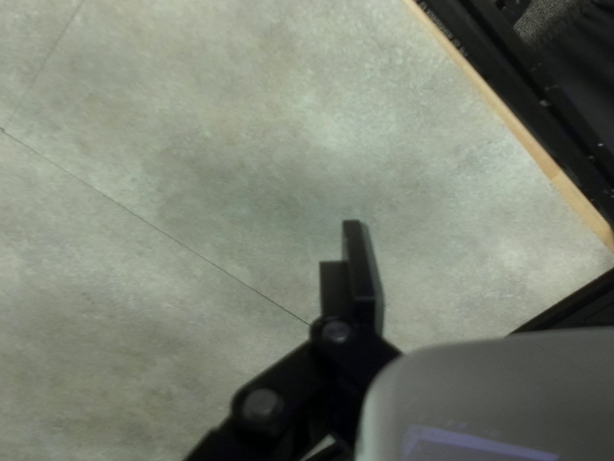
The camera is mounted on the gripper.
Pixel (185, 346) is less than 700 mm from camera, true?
Yes.
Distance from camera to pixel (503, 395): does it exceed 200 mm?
No.
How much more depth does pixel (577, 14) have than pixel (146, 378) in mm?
Roughly 686 mm farther from the camera.
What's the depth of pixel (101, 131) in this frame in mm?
Close to 236 mm.
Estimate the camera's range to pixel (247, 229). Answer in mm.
It's about 268 mm away.
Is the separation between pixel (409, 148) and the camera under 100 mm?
No.
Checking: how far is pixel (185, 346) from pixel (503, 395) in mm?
Around 277 mm, point to point.
